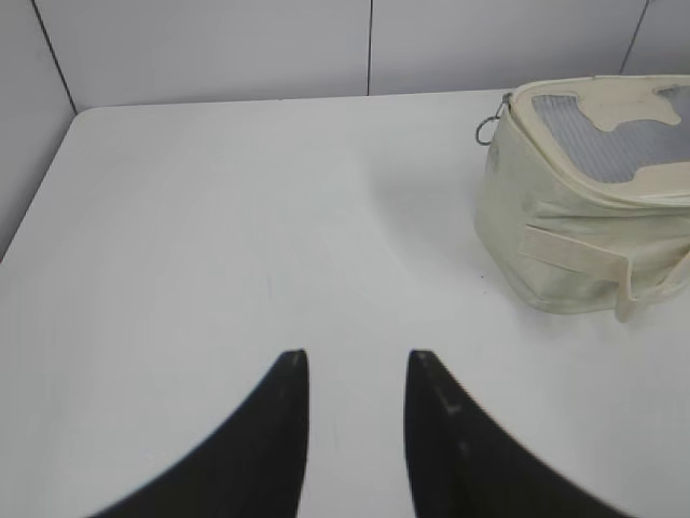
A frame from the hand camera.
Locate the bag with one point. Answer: (588, 228)
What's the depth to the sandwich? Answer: No sandwich in view
